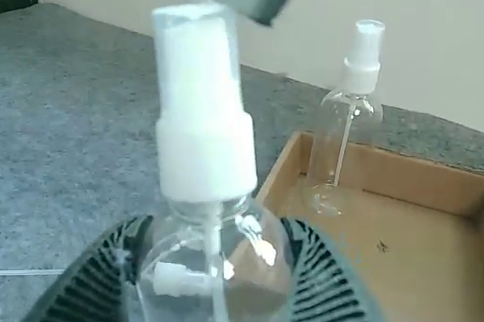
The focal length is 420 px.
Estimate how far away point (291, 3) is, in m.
0.470
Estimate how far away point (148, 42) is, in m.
0.586
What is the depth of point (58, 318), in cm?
8.2
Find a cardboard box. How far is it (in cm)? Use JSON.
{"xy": [428, 231], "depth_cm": 30.5}
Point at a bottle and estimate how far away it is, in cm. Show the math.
Position in the image: (350, 115)
Edges: (319, 108), (379, 126)
Span in the image = √((379 - 319)² + (126 - 108)²) = 63 px
True span ≈ 4.0 cm
Depth = focal length · true span / span in the image = 420 · 4.0 / 63 = 26.7 cm
